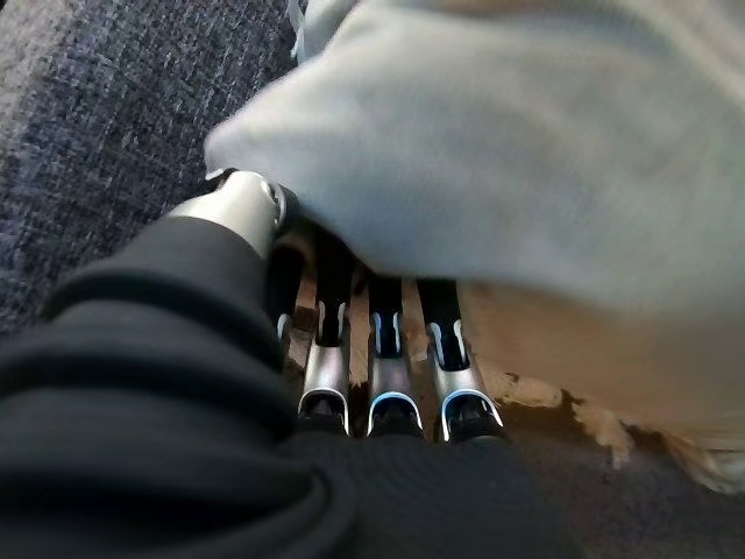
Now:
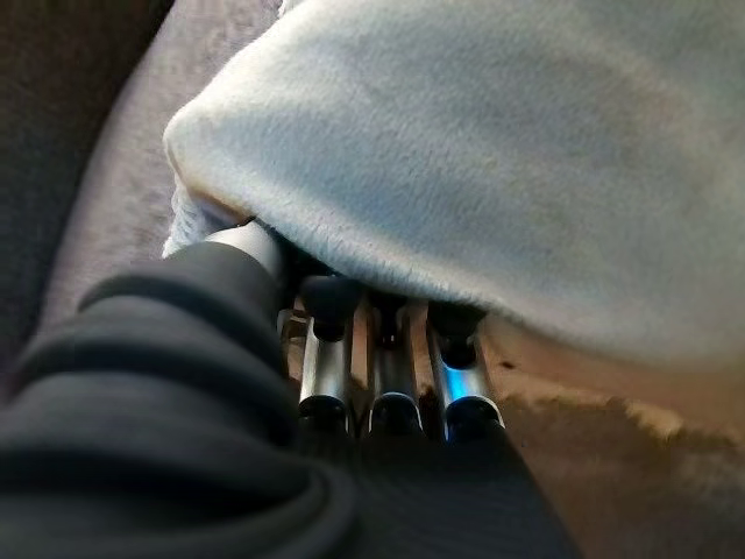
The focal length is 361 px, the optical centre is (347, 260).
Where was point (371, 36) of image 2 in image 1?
moved
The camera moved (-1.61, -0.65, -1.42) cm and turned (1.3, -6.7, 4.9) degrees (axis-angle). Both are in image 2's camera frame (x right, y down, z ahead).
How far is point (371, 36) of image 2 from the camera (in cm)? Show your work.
Match in image 1: it moved, so can't triangulate
Depth by eye ≈ 9.9 cm
